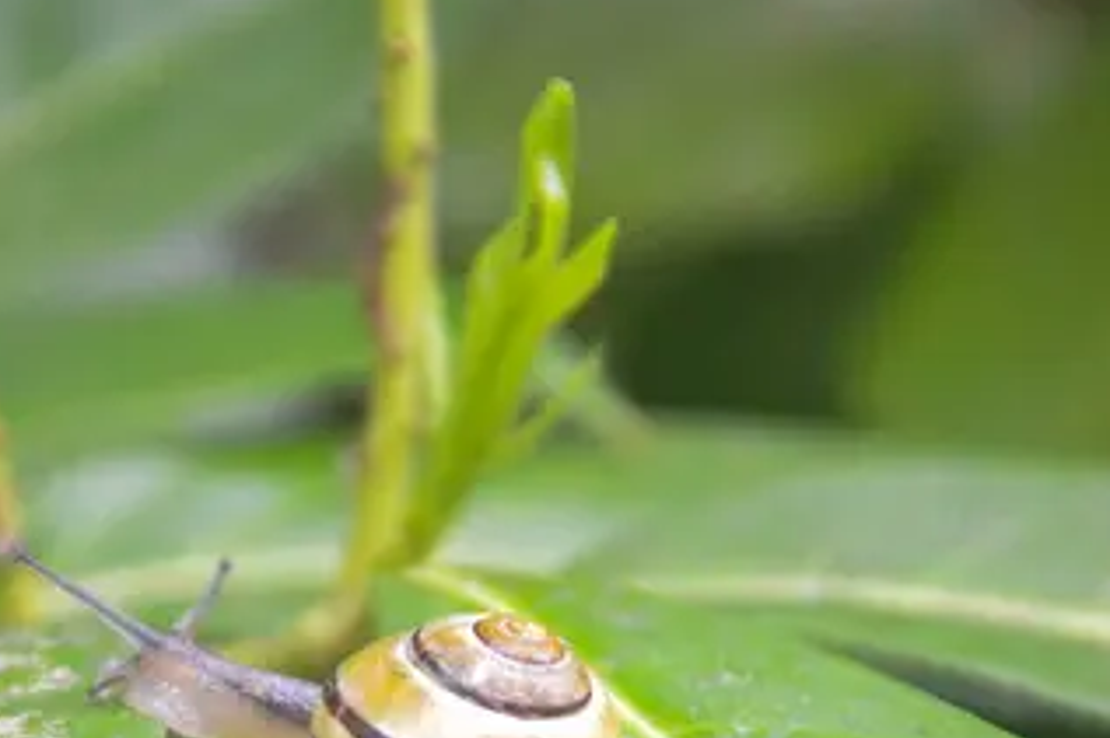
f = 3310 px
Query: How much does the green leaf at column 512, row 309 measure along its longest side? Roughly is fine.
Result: about 3cm
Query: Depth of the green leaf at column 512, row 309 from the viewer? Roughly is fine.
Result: about 22cm
